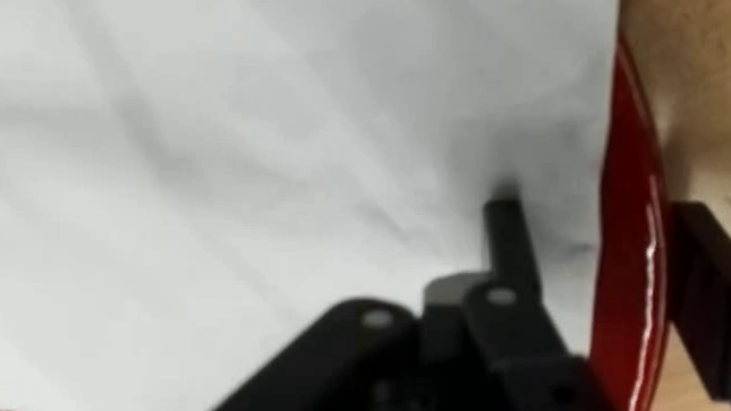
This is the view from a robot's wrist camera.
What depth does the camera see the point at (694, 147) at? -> 0.165 m
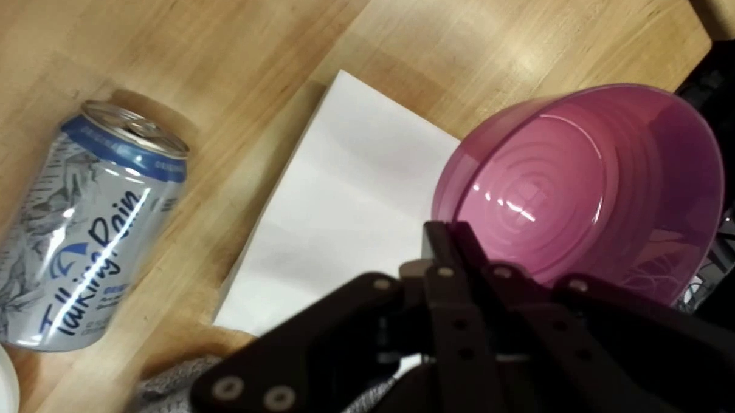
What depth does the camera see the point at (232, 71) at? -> 0.264 m
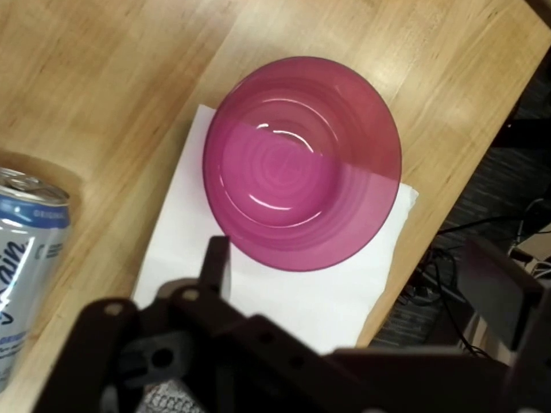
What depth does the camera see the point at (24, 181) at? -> 0.235 m
